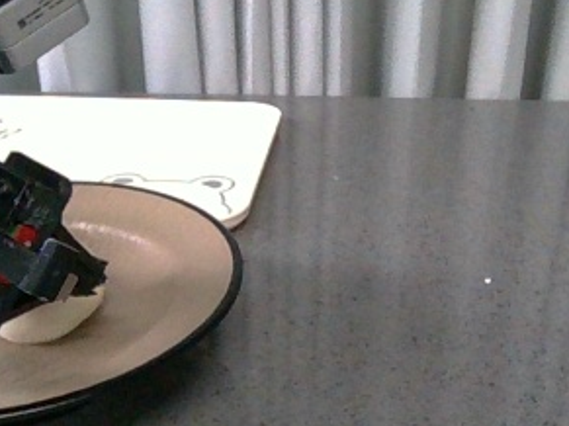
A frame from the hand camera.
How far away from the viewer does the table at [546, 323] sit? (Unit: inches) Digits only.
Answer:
16.1
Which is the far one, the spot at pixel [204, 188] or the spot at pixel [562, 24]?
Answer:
spot at pixel [562, 24]
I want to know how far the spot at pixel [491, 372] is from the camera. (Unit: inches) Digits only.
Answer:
14.5
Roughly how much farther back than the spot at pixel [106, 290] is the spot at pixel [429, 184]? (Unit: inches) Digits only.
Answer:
7.8
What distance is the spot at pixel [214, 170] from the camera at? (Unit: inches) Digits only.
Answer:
24.0
